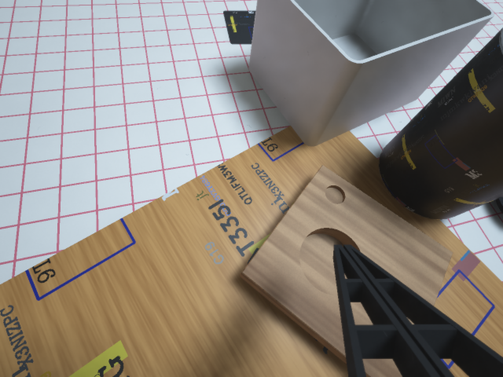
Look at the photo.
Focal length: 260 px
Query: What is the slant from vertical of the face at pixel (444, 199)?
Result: 0 degrees
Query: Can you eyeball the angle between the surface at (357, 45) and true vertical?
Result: 90 degrees
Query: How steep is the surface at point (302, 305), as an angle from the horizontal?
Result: 0 degrees
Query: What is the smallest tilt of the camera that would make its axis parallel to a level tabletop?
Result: 63 degrees
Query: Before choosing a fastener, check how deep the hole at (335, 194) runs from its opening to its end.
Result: 0.4 centimeters
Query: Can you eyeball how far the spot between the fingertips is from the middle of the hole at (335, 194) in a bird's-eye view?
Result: 5.6 centimeters
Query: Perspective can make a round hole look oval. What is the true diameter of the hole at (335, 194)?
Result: 1.4 centimeters
